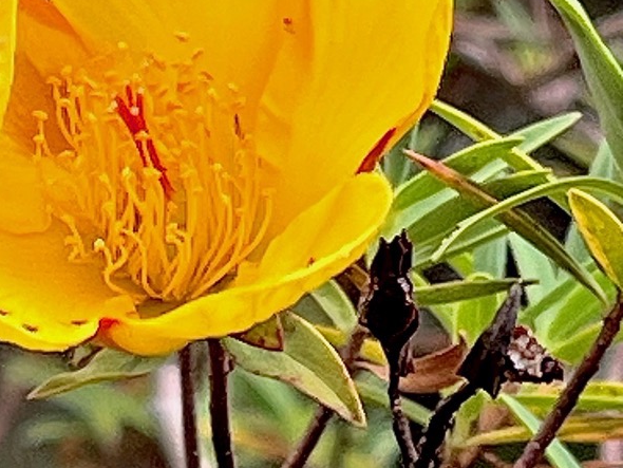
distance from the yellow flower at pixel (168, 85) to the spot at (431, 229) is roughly 2.1 centimeters
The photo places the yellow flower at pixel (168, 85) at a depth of 13.8 centimeters.
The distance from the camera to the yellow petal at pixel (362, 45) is 12.5 centimeters.
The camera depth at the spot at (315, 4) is 13.0 centimeters.
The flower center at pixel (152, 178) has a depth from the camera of 13.8 centimeters.
